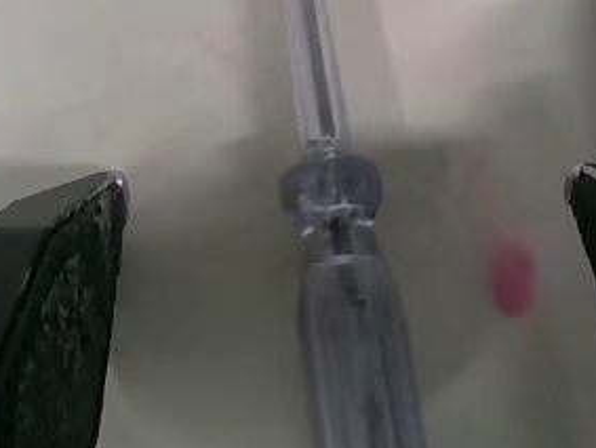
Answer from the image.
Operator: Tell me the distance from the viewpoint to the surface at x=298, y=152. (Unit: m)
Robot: 0.106 m
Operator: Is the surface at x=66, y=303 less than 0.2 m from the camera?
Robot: yes
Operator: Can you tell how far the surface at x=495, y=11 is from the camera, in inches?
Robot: 4.5 in
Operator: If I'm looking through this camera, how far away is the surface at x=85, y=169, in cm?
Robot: 10.5 cm
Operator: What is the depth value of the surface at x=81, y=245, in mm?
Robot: 85 mm
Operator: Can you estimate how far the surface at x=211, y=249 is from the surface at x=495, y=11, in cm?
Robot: 5.2 cm
